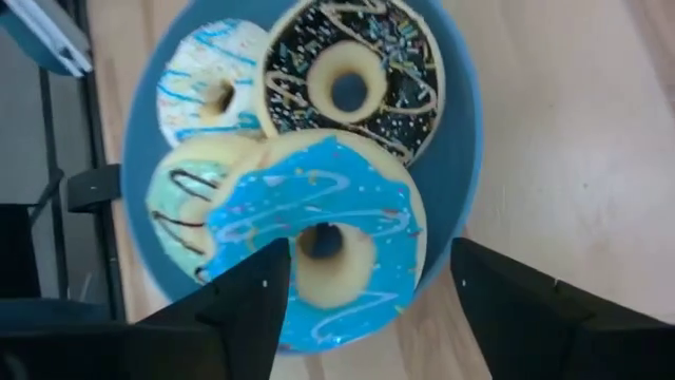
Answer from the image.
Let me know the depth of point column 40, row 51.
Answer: 0.265 m.
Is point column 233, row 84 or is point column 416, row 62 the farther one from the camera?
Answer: Point column 233, row 84.
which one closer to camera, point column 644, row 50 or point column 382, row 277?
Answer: Point column 382, row 277.
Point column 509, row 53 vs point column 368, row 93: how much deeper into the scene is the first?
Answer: 0.020 m.
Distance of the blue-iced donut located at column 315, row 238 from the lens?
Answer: 0.122 m.
